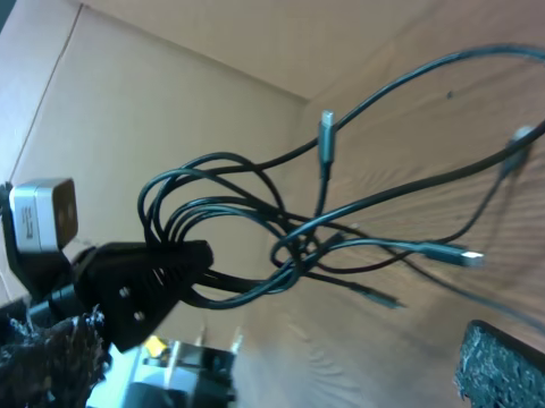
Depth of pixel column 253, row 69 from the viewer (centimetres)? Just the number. 97.0
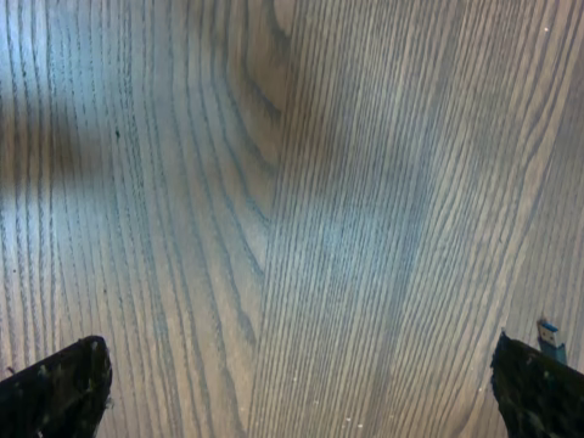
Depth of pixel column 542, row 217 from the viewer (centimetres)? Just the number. 24.1
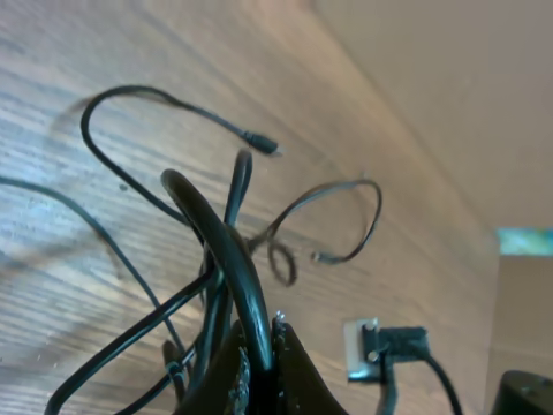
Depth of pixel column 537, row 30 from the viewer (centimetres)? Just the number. 41.4
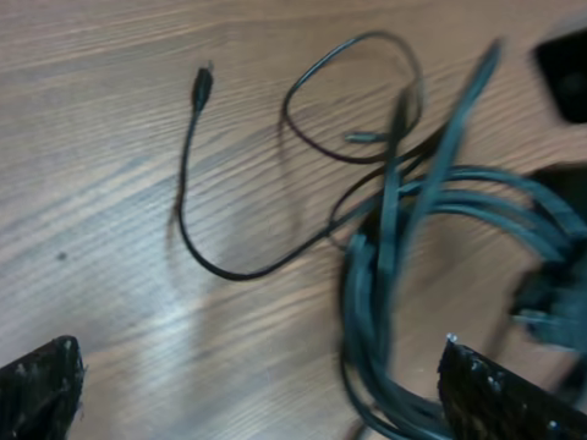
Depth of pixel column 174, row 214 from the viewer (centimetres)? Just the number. 30.7
